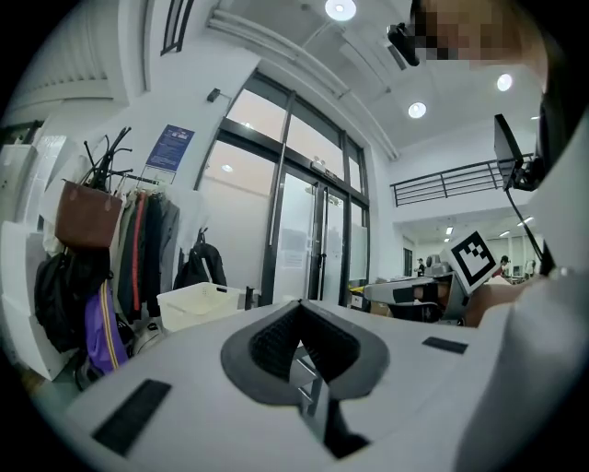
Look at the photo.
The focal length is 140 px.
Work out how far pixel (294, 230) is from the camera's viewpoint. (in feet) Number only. 6
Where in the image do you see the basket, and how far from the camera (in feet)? (201, 303), 2 ft
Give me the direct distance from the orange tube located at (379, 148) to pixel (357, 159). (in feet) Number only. No orange tube in view.
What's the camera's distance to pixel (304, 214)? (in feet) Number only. 7
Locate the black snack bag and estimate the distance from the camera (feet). No black snack bag in this image.
